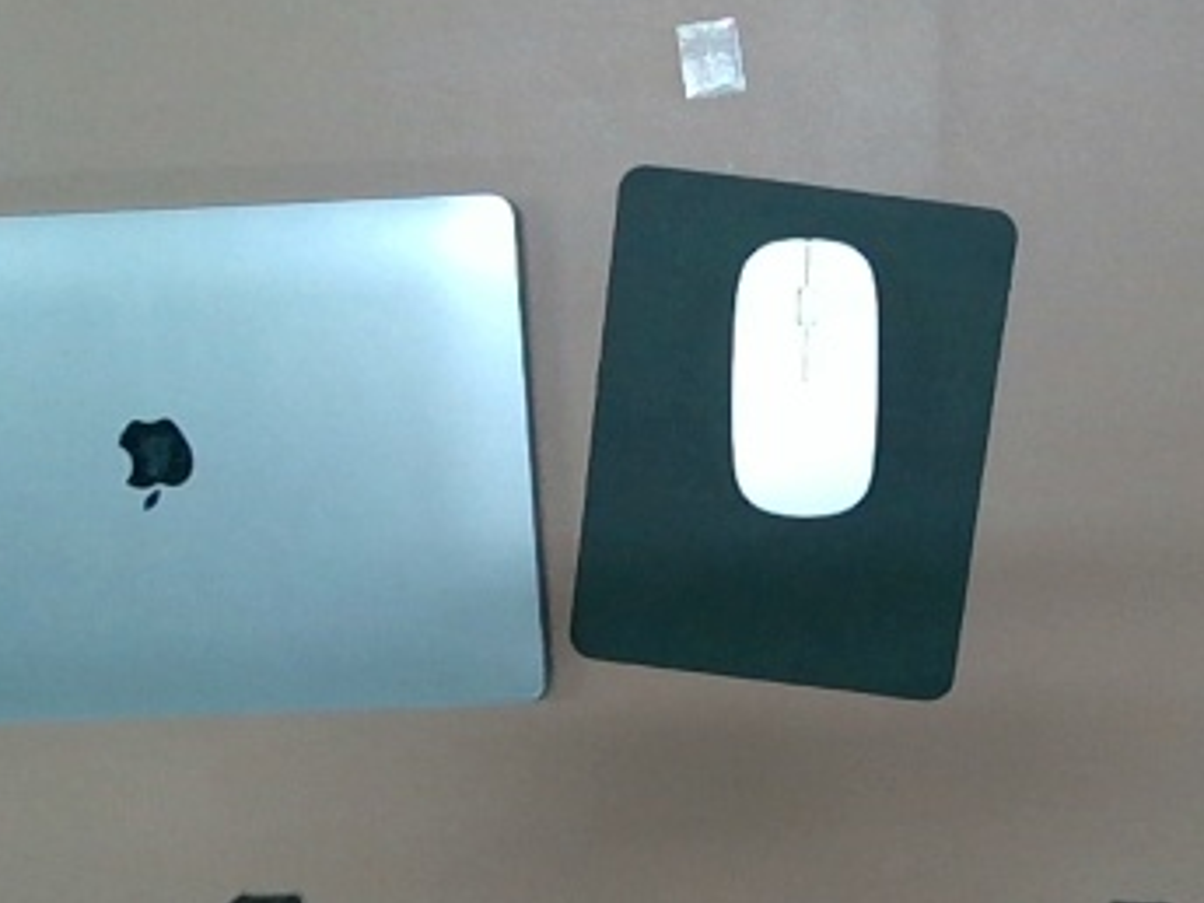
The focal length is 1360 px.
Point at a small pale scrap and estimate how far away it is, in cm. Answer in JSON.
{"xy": [708, 47], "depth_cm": 54.5}
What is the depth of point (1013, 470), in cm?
56.4
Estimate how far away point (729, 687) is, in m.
0.575
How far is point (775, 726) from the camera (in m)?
0.577
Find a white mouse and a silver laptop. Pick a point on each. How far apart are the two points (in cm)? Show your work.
White mouse: at (803, 344), depth ≈ 55.7 cm
Silver laptop: at (197, 460), depth ≈ 55.6 cm
Offset across the image ≈ 25.3 cm
Depth offset = 55.7 − 55.6 = 0.1 cm
Distance = √(offset across the image² + depth offset²) = √(25.3² + 0.1²) = 25.3 cm
